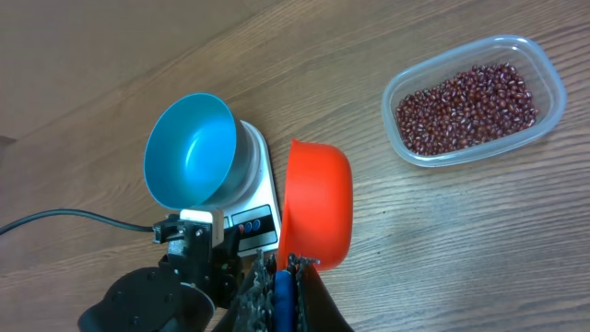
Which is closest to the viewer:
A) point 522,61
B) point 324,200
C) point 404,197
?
point 324,200

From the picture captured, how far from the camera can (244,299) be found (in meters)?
0.065

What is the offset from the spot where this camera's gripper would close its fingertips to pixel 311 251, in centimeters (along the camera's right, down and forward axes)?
(0.8, 0.0, 2.4)

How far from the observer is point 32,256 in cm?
68.5

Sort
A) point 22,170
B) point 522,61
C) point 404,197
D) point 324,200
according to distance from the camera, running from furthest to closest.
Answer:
1. point 22,170
2. point 404,197
3. point 522,61
4. point 324,200

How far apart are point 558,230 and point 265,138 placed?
0.383 m

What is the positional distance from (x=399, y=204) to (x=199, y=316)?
0.857 feet

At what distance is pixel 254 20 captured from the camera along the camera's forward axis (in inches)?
22.40

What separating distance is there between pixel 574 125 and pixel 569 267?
5.91 inches

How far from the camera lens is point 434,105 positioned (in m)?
0.349

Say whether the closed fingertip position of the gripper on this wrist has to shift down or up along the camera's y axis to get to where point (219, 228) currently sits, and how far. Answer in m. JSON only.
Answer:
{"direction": "down", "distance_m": 0.035}

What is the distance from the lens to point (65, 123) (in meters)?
0.772

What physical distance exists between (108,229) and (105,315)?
451mm

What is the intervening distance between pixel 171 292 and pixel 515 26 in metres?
0.486

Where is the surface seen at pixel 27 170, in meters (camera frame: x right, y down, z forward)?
(-0.715, 0.015, 0.799)

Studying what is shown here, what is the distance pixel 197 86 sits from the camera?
0.591 m

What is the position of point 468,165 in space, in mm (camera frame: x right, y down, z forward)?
(210, 1, 355)

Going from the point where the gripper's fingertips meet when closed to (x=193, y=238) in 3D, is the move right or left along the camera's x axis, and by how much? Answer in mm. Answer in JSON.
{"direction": "left", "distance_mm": 103}

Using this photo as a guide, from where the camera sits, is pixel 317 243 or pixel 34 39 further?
pixel 34 39

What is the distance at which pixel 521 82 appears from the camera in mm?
315

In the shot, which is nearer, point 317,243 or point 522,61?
point 317,243

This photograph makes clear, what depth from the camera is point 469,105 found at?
32.7 centimetres

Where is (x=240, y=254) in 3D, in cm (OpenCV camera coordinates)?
(-7.7, 13.2, 44.1)

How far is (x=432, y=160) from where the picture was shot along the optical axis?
1.005ft

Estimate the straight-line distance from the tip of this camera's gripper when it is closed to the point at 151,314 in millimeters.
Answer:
185

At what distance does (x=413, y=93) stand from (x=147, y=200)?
499 millimetres
